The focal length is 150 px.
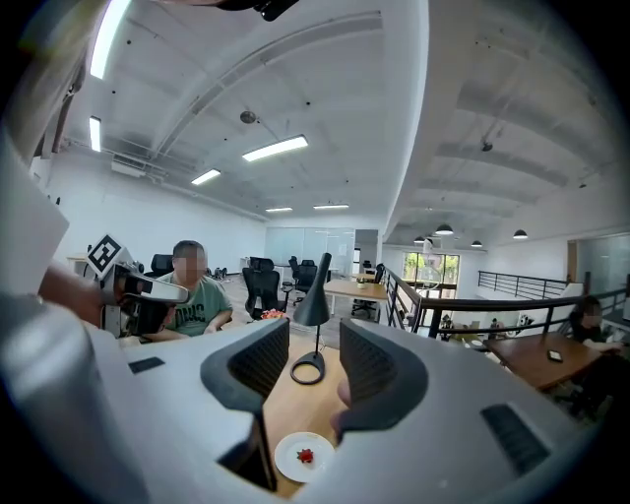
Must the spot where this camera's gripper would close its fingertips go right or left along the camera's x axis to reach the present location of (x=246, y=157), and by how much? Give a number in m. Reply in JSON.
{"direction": "left", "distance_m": 1.194}

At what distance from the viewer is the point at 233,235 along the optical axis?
5376 mm

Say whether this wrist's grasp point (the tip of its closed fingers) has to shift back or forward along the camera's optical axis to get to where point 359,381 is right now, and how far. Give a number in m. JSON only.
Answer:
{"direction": "back", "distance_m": 0.036}

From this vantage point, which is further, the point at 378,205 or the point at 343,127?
the point at 378,205

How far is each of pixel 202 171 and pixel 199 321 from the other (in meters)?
5.14

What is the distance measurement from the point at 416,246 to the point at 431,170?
354.2 cm

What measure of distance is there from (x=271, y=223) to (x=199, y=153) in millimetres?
3842

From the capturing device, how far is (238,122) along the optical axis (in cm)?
215.7

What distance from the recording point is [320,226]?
5747 mm

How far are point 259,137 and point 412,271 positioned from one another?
675.4 centimetres

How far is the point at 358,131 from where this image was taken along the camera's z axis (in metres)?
2.35

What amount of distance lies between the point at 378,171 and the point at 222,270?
605.5cm

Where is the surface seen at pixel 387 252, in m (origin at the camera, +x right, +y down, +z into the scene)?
(2.939, 0.152, 5.828)

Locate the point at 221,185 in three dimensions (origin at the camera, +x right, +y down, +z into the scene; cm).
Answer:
(-337.4, -225.9, 453.8)

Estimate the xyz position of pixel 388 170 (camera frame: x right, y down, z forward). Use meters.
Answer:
(1.876, -2.046, 3.408)

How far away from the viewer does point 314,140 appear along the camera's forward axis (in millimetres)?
2735

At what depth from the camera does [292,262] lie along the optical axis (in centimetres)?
495.2

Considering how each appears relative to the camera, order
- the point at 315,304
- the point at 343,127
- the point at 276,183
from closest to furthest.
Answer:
the point at 315,304 → the point at 343,127 → the point at 276,183

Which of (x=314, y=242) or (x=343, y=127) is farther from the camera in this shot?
(x=314, y=242)

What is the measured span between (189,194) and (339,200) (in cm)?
520.6

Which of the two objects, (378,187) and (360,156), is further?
(378,187)

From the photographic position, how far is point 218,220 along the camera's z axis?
4.80 m

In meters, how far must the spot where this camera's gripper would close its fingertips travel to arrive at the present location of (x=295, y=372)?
0.63

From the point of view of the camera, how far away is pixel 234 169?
152.93 inches

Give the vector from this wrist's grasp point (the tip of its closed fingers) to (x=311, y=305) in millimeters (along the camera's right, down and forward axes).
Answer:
(-12, 156, 418)

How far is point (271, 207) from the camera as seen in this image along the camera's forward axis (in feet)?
19.95

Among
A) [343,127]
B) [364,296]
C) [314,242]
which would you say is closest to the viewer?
[364,296]
